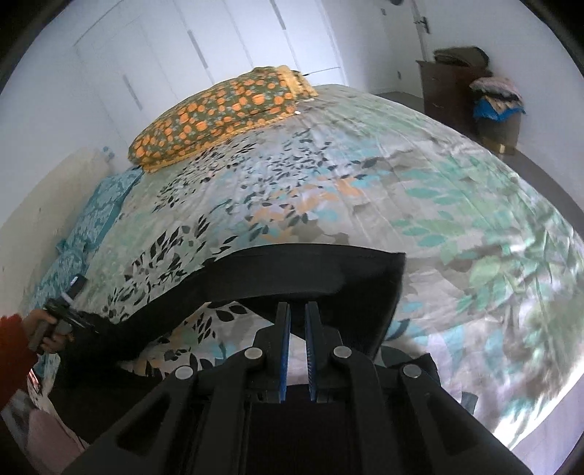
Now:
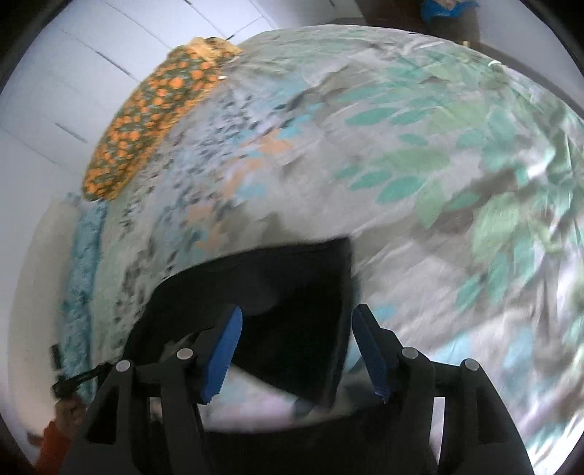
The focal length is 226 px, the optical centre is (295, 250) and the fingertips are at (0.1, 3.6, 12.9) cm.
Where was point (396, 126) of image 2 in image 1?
[437, 205]
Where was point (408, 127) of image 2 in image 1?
[444, 207]
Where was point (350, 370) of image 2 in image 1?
[388, 338]
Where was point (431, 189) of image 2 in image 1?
[450, 245]
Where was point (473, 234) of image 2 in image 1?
[471, 273]
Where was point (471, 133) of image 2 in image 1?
[481, 219]
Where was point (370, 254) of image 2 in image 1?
[410, 272]
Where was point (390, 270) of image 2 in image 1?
[421, 282]
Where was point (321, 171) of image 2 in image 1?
[382, 218]
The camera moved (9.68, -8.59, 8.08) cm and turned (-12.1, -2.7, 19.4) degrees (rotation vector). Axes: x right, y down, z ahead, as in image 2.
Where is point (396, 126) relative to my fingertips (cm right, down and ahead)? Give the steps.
Match in image 1: (437, 205)
Lens distortion: too large to triangulate
Depth by eye ≈ 20.9 cm
Right of the camera ≈ 11.5 cm
Down from the camera ≈ -14.0 cm
Offset = (right, down, depth) - fingertips = (11.5, -14.0, 20.9) - (0.1, 3.6, 12.9) = (11.4, -17.6, 8.0) cm
Between the fingers? no
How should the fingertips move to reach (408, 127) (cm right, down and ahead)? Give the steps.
Match in image 1: (444, 207)
Lens distortion: too large to triangulate
Depth by eye ≈ 20.0 cm
Right of the camera ≈ 12.7 cm
Down from the camera ≈ -13.7 cm
Offset = (right, down, depth) - fingertips = (12.7, -13.7, 20.0) - (0.1, 3.6, 12.9) = (12.6, -17.3, 7.1) cm
Between the fingers? no
